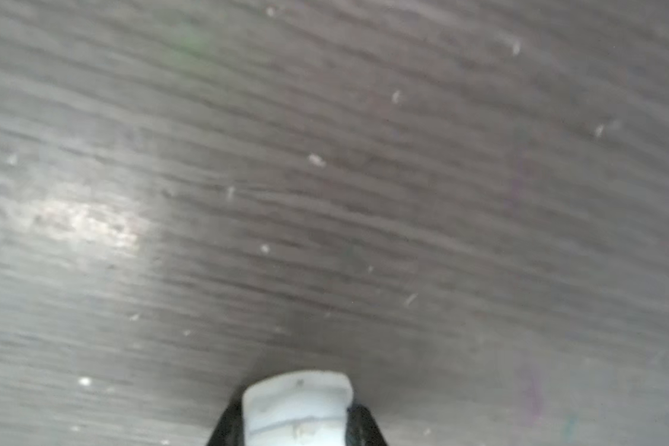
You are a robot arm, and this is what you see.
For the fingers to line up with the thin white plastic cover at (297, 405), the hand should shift 0.1 cm to the right.
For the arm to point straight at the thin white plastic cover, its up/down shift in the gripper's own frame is 0.8 cm up.
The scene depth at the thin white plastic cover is 9.0 cm.
